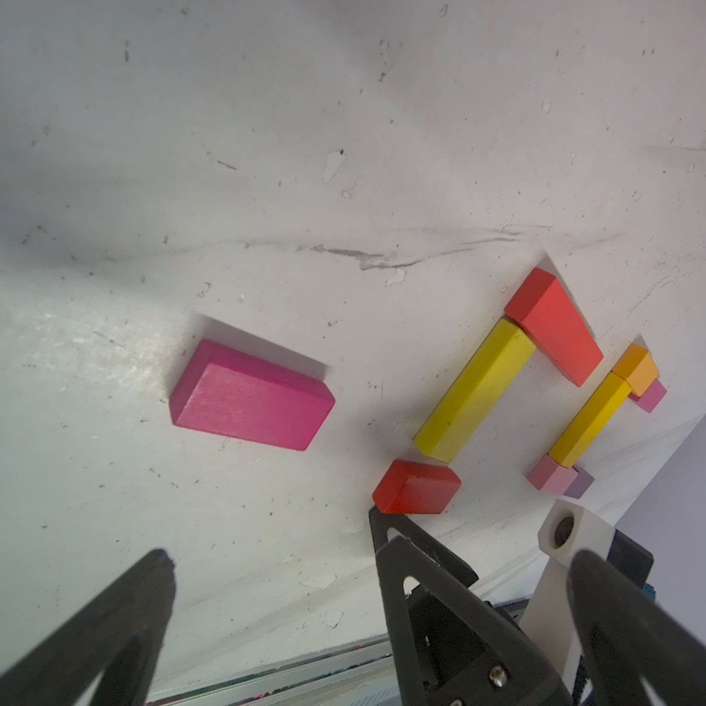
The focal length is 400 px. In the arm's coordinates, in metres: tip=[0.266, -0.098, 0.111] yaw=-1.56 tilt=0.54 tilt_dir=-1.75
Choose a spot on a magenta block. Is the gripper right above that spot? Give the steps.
Magenta block: pixel (250, 396)
Spot straight below the gripper: (269, 384)
Error right in the picture ≈ -0.008 m
Error up in the picture ≈ -0.003 m
Picture right, in the arm's axes = (cos(yaw), sin(yaw)) = (cos(-1.56), sin(-1.56)) = (0.011, -1.000)
Picture up, in the arm's axes = (-sin(yaw), cos(yaw)) = (1.000, 0.011)
Move = error right · picture right + error up · picture up = -0.008 · (0.011, -1.000) + (-0.003) · (1.000, 0.011) = (-0.003, 0.008) m
Target = tip + move = (0.266, -0.098) + (-0.003, 0.008) = (0.263, -0.090) m
Length of the move = √((-0.003)² + 0.008²) = 0.009 m
Lined up (within 0.02 m)? 0.009 < 0.02, so yes
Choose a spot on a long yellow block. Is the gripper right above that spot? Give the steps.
Long yellow block: pixel (473, 388)
Spot straight below the gripper: (269, 384)
Error right in the picture ≈ 0.114 m
Error up in the picture ≈ -0.049 m
Picture right, in the arm's axes = (cos(yaw), sin(yaw)) = (cos(-1.56), sin(-1.56)) = (0.011, -1.000)
Picture up, in the arm's axes = (-sin(yaw), cos(yaw)) = (1.000, 0.011)
Move = error right · picture right + error up · picture up = 0.114 · (0.011, -1.000) + (-0.049) · (1.000, 0.011) = (-0.048, -0.115) m
Target = tip + move = (0.266, -0.098) + (-0.048, -0.115) = (0.218, -0.213) m
Length of the move = √((-0.048)² + (-0.115)²) = 0.125 m
Lined up (within 0.02 m)? 0.125 ≥ 0.02, so no
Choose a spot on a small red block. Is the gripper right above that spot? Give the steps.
Small red block: pixel (416, 488)
Spot straight below the gripper: (269, 384)
Error right in the picture ≈ 0.079 m
Error up in the picture ≈ -0.111 m
Picture right, in the arm's axes = (cos(yaw), sin(yaw)) = (cos(-1.56), sin(-1.56)) = (0.011, -1.000)
Picture up, in the arm's axes = (-sin(yaw), cos(yaw)) = (1.000, 0.011)
Move = error right · picture right + error up · picture up = 0.079 · (0.011, -1.000) + (-0.111) · (1.000, 0.011) = (-0.110, -0.080) m
Target = tip + move = (0.266, -0.098) + (-0.110, -0.080) = (0.156, -0.178) m
Length of the move = √((-0.110)² + (-0.080)²) = 0.136 m
Lined up (within 0.02 m)? 0.136 ≥ 0.02, so no
